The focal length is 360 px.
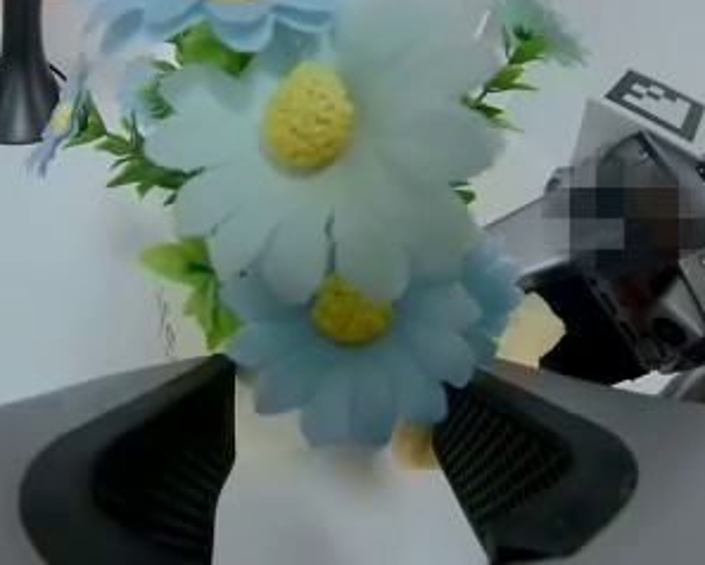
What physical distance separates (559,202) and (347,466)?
0.149 meters

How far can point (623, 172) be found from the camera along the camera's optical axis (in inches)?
5.69

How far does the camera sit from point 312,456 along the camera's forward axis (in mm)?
163

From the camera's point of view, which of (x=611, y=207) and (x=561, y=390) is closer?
(x=561, y=390)

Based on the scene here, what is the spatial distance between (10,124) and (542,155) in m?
0.892

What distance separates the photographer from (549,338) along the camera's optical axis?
138 millimetres

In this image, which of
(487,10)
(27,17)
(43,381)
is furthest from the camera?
(487,10)

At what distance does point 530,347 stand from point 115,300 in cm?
19.8

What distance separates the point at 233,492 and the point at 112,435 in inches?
4.22

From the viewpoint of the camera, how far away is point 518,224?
14.5 centimetres

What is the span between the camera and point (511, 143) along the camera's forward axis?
69.5cm

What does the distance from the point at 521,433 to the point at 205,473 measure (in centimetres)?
7.2

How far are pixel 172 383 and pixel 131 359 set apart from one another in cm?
10.9

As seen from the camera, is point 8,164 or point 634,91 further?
point 8,164

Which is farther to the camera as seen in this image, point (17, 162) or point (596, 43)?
point (596, 43)

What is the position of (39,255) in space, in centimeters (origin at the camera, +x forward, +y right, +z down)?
(16.8, -17.8, -0.5)

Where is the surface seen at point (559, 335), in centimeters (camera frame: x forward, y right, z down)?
(14.0, 8.3, 2.5)

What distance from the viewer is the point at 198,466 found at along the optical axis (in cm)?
8.2

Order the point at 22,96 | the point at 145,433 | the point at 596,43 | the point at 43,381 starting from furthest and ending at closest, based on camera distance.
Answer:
1. the point at 596,43
2. the point at 22,96
3. the point at 43,381
4. the point at 145,433

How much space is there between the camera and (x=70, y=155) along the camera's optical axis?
0.222 meters

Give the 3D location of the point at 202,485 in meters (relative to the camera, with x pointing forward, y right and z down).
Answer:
(0.086, -0.036, 0.053)

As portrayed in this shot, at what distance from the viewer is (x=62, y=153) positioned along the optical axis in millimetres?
220

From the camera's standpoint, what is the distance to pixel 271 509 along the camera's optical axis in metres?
0.143
